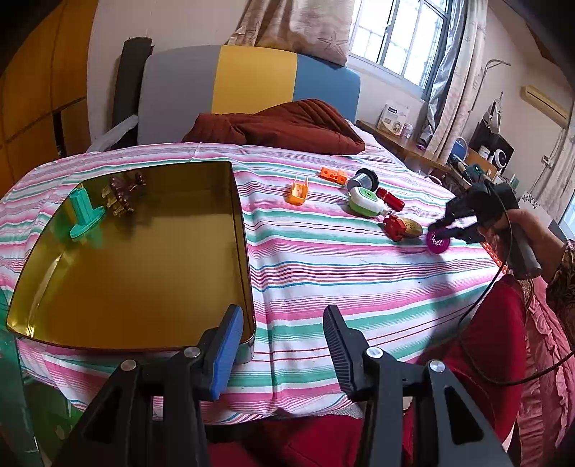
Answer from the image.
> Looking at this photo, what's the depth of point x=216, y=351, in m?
0.077 m
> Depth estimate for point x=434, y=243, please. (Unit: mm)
335 mm
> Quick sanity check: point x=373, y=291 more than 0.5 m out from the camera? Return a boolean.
false
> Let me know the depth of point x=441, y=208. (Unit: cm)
54.0 cm
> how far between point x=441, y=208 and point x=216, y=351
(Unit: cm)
70.9 cm
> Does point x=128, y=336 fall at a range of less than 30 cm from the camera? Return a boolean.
true
